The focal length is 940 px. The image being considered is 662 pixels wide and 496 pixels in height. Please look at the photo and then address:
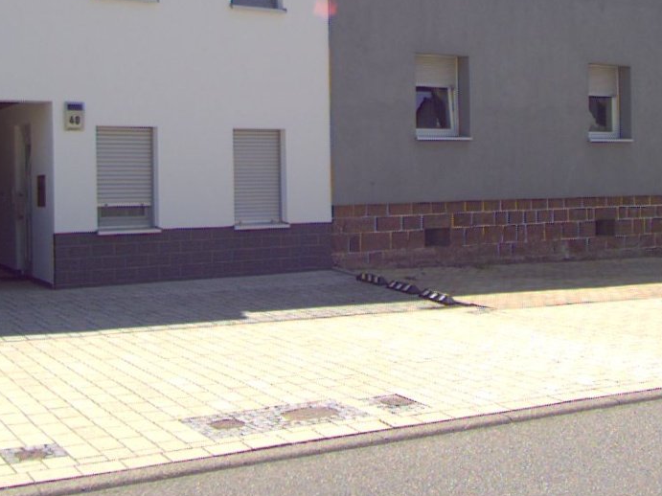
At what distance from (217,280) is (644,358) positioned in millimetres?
5705

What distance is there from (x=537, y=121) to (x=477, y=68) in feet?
5.07

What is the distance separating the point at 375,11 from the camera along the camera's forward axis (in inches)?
544

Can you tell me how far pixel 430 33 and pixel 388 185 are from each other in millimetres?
2360

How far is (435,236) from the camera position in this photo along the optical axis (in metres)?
15.1

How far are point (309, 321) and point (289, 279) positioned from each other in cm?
283

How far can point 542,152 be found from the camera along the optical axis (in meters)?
15.9

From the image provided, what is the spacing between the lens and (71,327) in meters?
8.64

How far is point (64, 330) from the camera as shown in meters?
8.58

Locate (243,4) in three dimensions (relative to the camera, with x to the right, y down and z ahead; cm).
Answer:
(-120, -321, 1272)

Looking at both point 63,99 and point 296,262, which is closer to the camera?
point 63,99

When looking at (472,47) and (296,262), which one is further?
(472,47)

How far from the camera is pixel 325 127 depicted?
44.3 ft

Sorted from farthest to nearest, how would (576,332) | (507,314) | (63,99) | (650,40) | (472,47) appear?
(650,40) → (472,47) → (63,99) → (507,314) → (576,332)

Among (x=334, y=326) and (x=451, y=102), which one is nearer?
(x=334, y=326)

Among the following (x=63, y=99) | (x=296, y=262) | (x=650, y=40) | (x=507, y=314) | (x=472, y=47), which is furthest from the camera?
(x=650, y=40)

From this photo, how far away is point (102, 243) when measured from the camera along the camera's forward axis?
11.8 metres

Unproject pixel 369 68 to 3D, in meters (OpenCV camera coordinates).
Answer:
(0.56, -2.55, 13.82)

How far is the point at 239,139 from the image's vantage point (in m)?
13.0

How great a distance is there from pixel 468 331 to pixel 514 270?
4988mm

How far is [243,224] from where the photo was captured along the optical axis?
42.4 ft

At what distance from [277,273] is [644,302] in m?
4.59

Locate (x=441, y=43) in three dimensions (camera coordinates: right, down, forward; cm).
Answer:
(171, -307, 1457)
